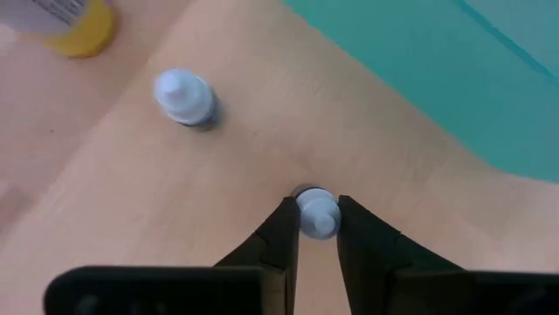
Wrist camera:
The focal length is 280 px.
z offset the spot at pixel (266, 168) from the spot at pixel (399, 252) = 6.9 cm
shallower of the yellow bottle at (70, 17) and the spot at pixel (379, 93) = the yellow bottle at (70, 17)
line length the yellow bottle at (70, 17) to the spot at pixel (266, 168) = 9.5 cm
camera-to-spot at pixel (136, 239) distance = 12.6 cm
